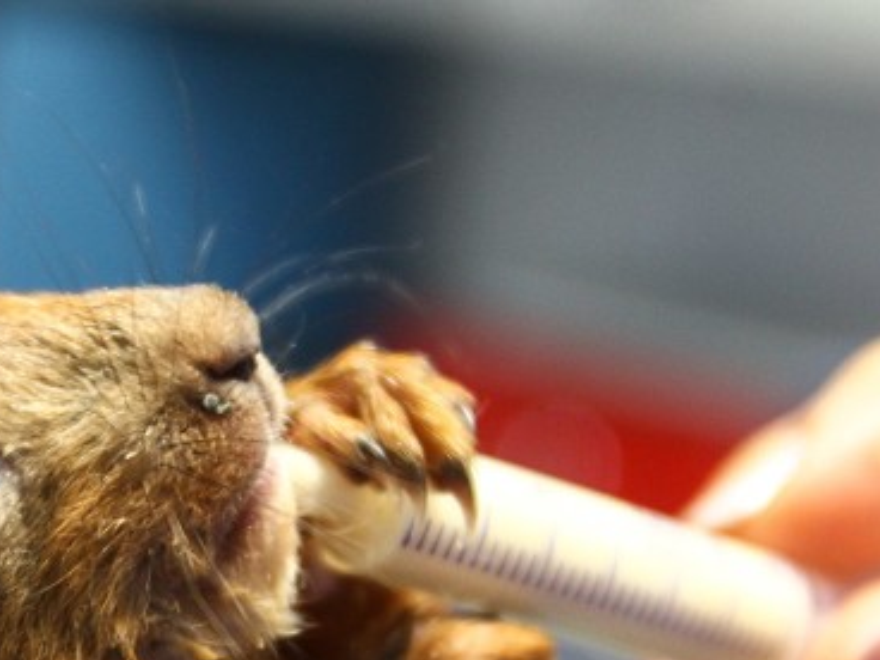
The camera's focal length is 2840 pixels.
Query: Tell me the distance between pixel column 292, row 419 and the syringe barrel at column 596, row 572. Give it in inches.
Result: approx. 0.9 inches
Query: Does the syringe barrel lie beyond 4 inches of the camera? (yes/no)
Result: yes
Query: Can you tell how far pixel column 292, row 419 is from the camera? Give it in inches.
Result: approx. 6.7 inches
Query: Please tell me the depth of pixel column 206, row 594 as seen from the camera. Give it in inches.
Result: approx. 6.6 inches
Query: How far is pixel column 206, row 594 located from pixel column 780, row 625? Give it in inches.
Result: approx. 1.8 inches
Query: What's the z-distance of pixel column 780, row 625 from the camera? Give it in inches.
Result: approx. 7.6 inches
